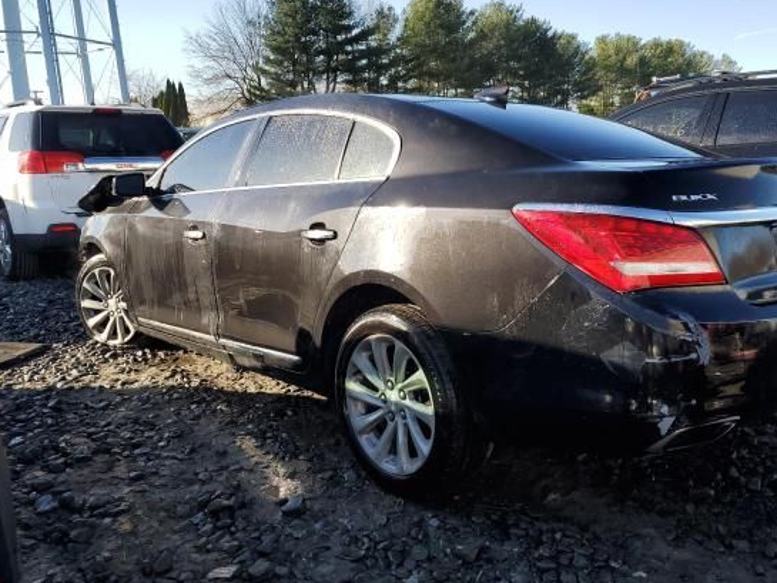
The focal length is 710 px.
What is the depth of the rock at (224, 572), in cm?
231.6
